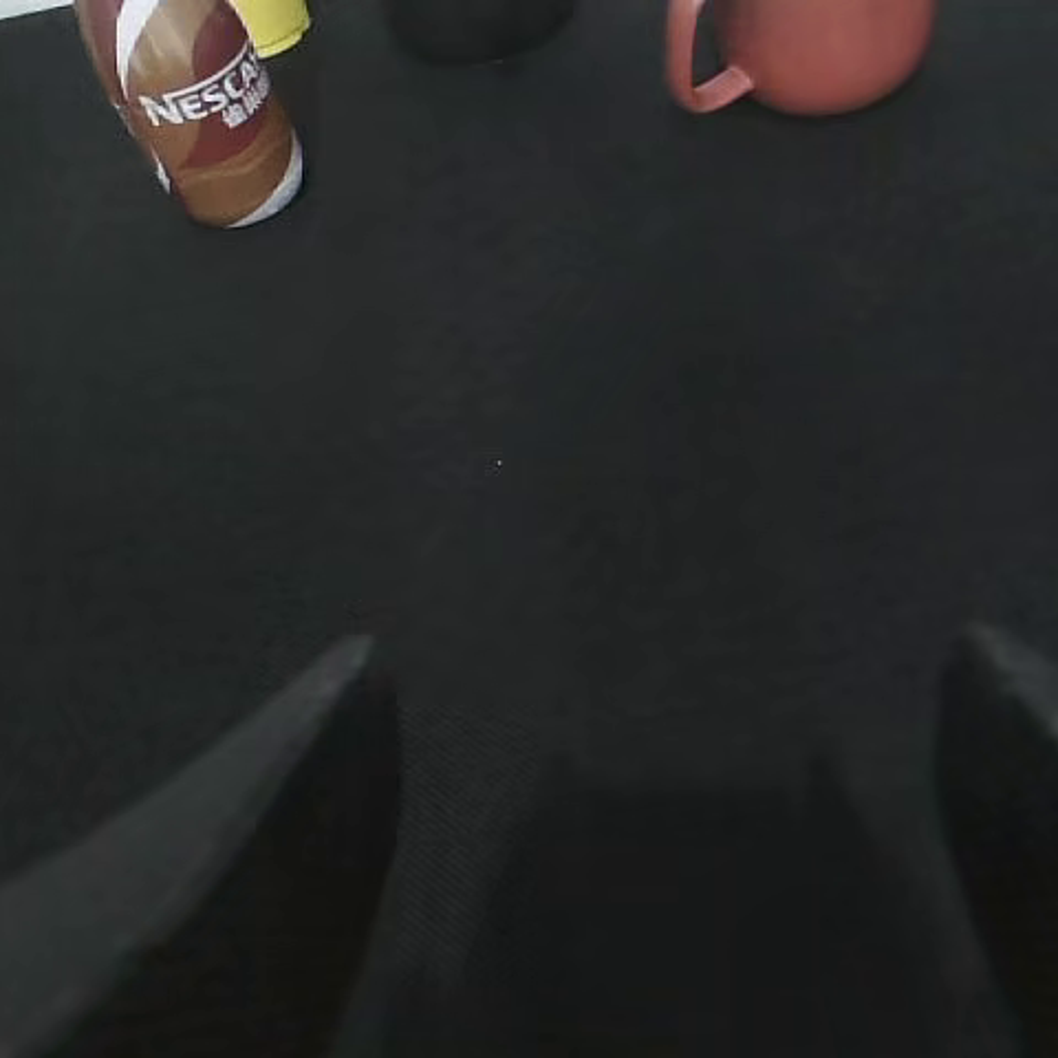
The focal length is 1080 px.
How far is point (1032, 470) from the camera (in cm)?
25.6
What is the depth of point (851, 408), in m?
0.274
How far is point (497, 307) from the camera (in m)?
0.316
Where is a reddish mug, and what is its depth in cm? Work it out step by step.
Position in the image: (803, 42)
Edge pixels: (666, 58), (920, 58)
Apparent size = 920 - 666 = 254 px
Physical size ~ 7.8 cm
Depth = focal length * physical size / apparent size = 1080 * 7.8 / 254 = 33.2 cm
